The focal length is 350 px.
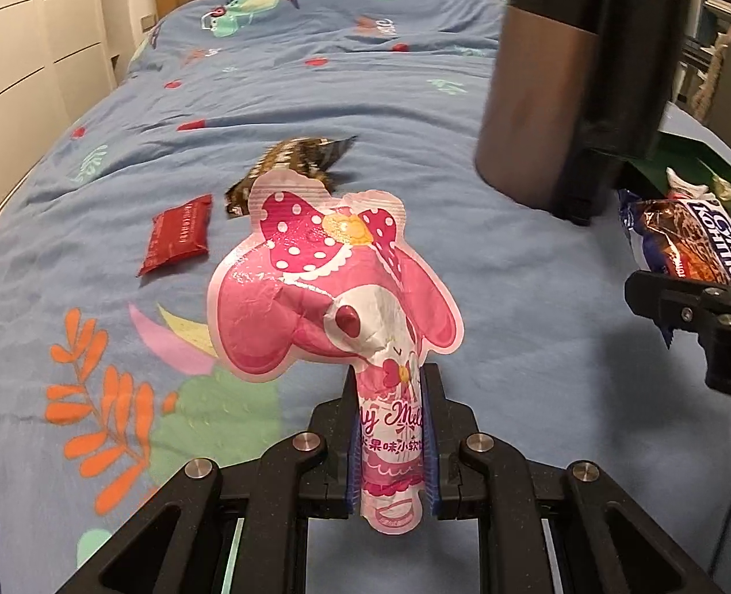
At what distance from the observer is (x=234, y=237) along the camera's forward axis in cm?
23.0

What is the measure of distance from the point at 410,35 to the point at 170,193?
27.77 inches

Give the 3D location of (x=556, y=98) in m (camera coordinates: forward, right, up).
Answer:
(0.192, 0.132, 0.139)

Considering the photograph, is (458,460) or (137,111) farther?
(137,111)

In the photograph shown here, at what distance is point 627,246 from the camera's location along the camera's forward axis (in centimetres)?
21.6

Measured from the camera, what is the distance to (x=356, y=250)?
0.10m

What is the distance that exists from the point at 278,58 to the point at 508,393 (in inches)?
27.70

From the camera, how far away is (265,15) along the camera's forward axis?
2.766 ft

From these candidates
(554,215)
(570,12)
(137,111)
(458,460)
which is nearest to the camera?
(458,460)

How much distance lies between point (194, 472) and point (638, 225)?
6.84 inches

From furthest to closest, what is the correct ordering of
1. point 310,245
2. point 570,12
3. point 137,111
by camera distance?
1. point 137,111
2. point 570,12
3. point 310,245

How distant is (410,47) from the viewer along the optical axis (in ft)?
2.10

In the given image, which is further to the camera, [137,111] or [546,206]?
[137,111]

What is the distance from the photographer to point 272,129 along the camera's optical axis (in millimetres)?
332

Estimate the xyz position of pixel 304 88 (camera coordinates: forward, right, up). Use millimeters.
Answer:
(418, -88, 283)

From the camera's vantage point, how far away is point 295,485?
65 mm

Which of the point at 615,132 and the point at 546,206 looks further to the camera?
the point at 546,206

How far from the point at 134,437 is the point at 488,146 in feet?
1.09

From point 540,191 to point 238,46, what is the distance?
1043 mm

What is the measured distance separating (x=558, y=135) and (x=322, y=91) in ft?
1.03

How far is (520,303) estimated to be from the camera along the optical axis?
0.19 metres

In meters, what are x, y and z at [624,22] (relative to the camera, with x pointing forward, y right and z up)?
(0.118, 0.151, 0.164)

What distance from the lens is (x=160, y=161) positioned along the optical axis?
0.31m
